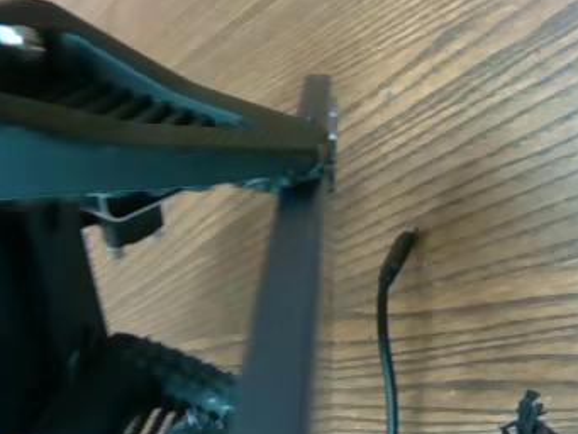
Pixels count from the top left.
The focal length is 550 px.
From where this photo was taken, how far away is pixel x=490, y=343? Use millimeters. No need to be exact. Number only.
209
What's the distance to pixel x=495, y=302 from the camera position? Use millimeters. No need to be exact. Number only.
210
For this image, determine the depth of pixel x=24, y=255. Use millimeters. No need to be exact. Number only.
145
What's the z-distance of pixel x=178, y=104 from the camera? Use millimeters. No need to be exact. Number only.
107
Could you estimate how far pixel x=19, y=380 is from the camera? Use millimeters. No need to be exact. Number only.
148
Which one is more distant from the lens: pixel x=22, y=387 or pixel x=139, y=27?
pixel x=139, y=27
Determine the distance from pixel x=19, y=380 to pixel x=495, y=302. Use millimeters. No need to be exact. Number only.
162
